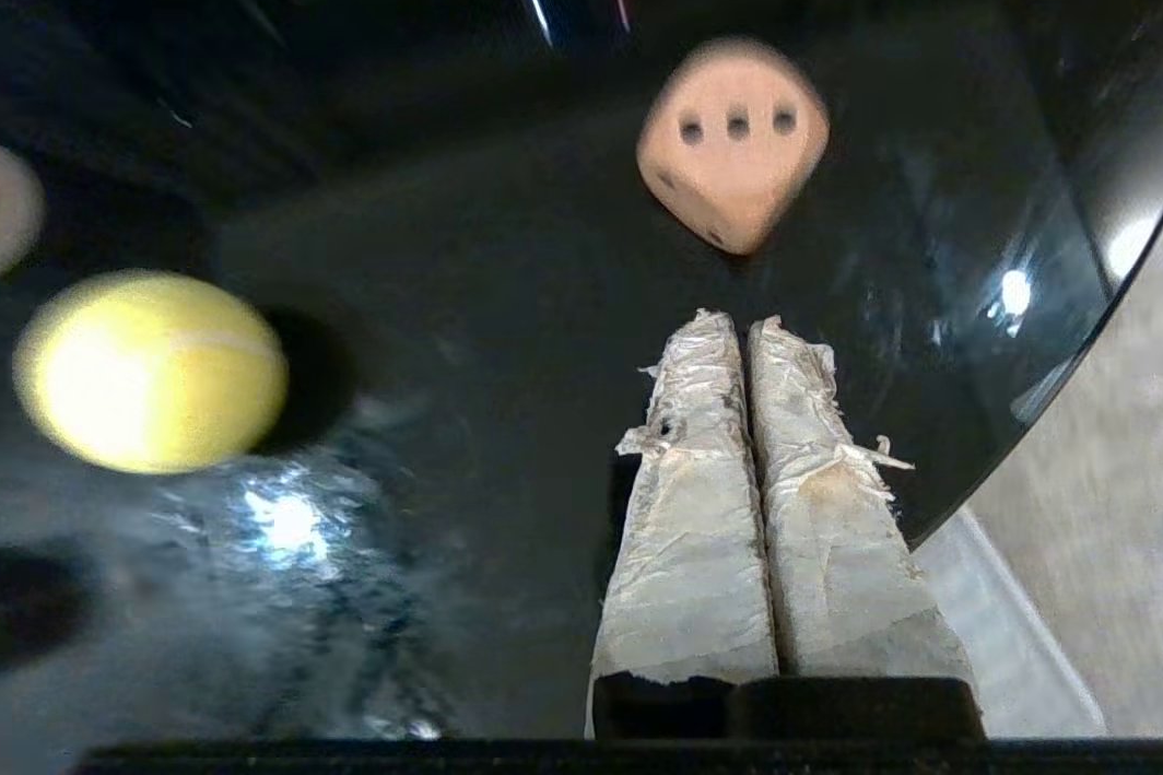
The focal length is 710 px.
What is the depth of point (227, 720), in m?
0.261
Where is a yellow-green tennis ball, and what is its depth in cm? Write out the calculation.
Pixel: (150, 368)
Edge pixels: (139, 474), (161, 273)
Size in the image = sqrt((161 - 139)^2 + (474 - 273)^2) = 202 px
Physical size: about 6.6 cm
Distance = focal length * physical size / size in the image = 710 * 6.6 / 202 = 23.2 cm
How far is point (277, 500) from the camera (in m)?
0.266
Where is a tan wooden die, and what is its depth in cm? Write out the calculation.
Pixel: (733, 143)
Edge pixels: (660, 92), (803, 187)
Size in the image = sqrt((803 - 660)^2 + (187 - 92)^2) = 172 px
Physical size: about 5.7 cm
Distance = focal length * physical size / size in the image = 710 * 5.7 / 172 = 23.5 cm
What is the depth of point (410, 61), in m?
0.280
